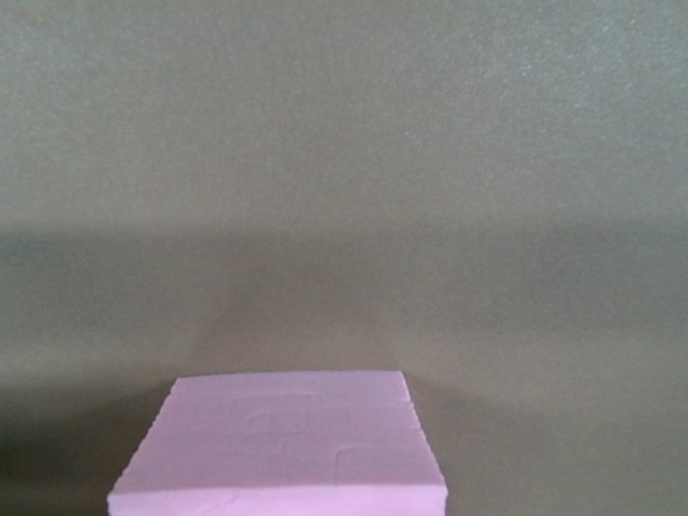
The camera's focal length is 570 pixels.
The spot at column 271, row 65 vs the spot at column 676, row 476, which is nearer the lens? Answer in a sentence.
In the comparison between the spot at column 271, row 65 and the spot at column 676, row 476, the closer to the camera is the spot at column 271, row 65.

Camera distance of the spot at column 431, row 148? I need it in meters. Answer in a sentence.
Seen from the camera, the spot at column 431, row 148 lies at a depth of 0.152 m.

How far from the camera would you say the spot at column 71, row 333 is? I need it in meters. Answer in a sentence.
Looking through the camera, the spot at column 71, row 333 is about 0.154 m away.

